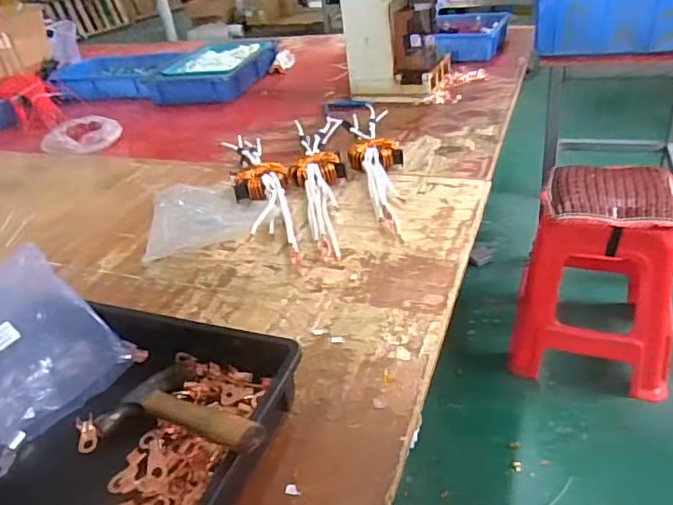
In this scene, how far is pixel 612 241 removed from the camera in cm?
116.8

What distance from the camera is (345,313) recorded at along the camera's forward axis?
647 mm

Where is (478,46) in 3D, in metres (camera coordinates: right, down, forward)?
(0.371, -0.538, 1.393)

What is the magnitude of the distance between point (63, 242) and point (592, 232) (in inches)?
41.57

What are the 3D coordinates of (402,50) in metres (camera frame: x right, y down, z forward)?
(0.151, -0.462, 1.222)

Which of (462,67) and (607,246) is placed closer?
(607,246)

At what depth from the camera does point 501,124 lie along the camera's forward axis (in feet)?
3.500

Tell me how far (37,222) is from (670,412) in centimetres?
141.1

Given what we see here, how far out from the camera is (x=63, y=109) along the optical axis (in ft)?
4.642

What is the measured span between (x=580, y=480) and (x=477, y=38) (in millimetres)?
1084

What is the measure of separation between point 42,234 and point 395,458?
715mm

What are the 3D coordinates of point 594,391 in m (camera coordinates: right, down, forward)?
(0.643, 0.347, 1.328)

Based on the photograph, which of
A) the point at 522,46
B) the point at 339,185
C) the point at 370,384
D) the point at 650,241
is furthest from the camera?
the point at 522,46

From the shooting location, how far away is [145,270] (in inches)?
30.00

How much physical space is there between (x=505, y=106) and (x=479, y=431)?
0.752 meters

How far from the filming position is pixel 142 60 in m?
1.728

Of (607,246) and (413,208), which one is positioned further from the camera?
(607,246)

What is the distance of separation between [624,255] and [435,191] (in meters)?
0.599

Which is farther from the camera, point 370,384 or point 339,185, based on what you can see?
point 339,185

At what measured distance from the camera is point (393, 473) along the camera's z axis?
1.540 ft

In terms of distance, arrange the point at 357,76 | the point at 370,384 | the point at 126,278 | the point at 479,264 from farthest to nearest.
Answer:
1. the point at 479,264
2. the point at 357,76
3. the point at 126,278
4. the point at 370,384

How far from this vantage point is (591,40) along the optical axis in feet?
4.557

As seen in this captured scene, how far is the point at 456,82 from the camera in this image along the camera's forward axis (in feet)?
4.284
